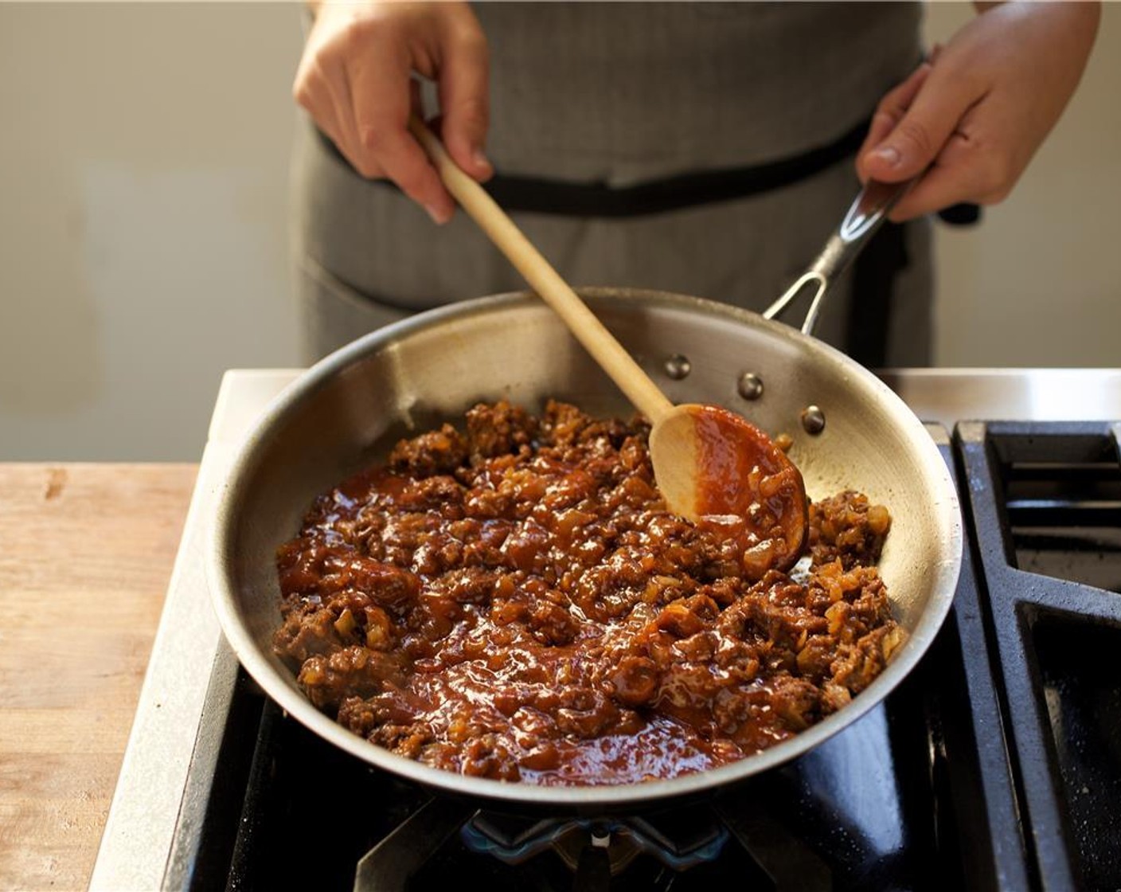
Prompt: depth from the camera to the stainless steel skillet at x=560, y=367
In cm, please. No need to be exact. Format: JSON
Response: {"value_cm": 82}

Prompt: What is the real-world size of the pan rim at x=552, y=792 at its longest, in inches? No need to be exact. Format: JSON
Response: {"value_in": 10}

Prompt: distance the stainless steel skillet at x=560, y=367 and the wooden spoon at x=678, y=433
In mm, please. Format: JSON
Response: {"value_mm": 89}

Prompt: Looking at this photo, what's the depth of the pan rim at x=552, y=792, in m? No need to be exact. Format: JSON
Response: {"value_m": 0.58}

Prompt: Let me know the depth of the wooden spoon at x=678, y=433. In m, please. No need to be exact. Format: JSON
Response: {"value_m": 0.75}

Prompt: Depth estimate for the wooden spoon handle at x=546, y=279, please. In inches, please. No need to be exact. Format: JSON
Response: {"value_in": 31}

